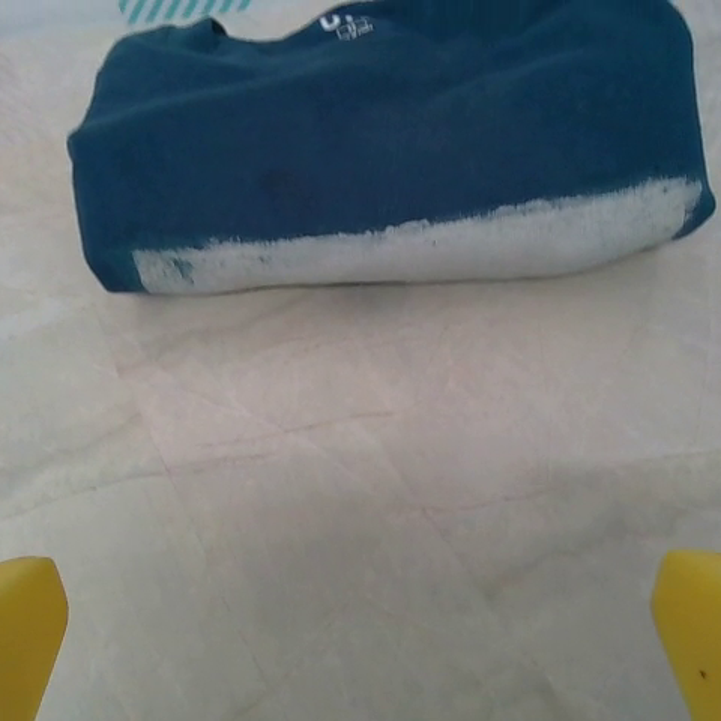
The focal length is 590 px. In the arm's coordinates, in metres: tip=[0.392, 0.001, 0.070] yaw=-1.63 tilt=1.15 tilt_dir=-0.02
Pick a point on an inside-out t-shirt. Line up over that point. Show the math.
Inside-out t-shirt: pixel (385, 150)
Where the gripper would land: (376, 669)
Error right in the picture ≈ 0.009 m
Error up in the picture ≈ 0.135 m
Picture right, in the arm's axes = (cos(yaw), sin(yaw)) = (cos(-1.63), sin(-1.63)) = (-0.059, -0.998)
Picture up, in the arm's axes = (-sin(yaw), cos(yaw)) = (0.998, -0.059)
Move = error right × picture right + error up × picture up = 0.009 × (-0.059, -0.998) + 0.135 × (0.998, -0.059) = (0.134, -0.017) m
Target = tip + move = (0.392, 0.001) + (0.134, -0.017) = (0.526, -0.016) m
Length of the move = √(0.134² + (-0.017)²) = 0.135 m
Lined up to begin with (within 0.02 m)? 0.135 ≥ 0.02, so no
